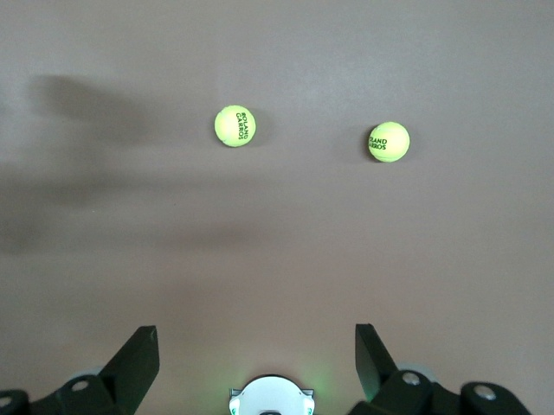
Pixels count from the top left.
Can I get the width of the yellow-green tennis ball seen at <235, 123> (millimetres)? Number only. 68
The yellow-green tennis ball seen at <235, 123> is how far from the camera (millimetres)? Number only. 549
